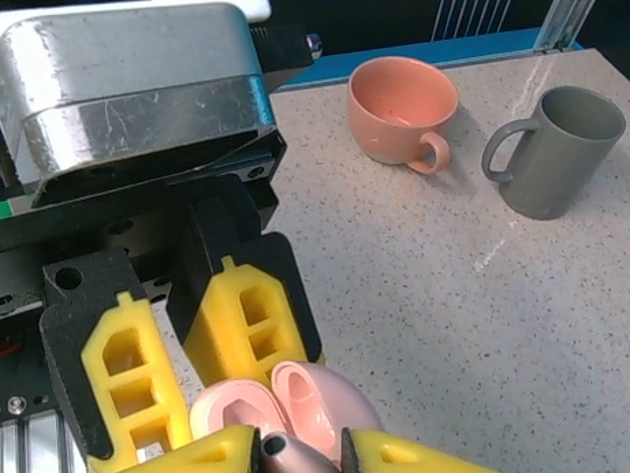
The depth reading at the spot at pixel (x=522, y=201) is 56.8 centimetres.
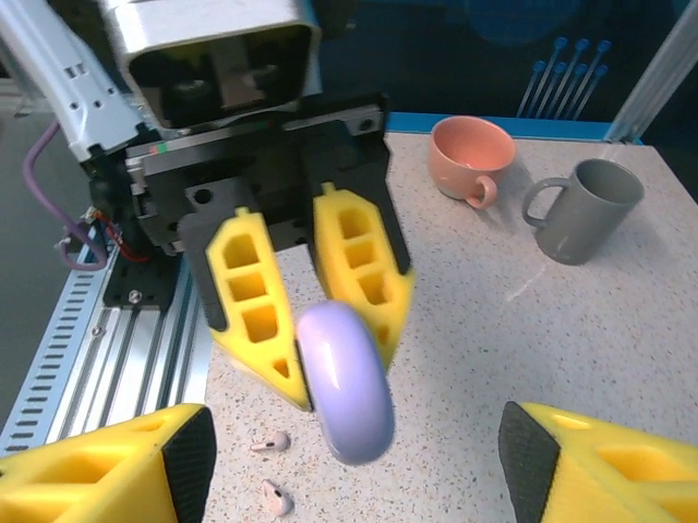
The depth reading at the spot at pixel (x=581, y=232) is 51.1 centimetres.
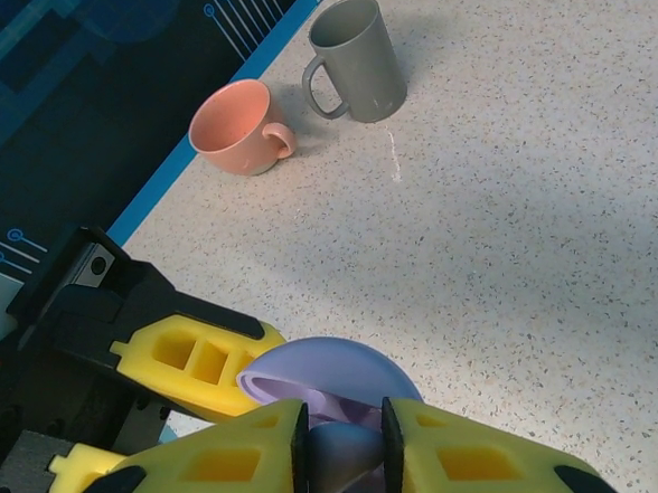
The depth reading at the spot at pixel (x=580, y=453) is 29.3 centimetres.
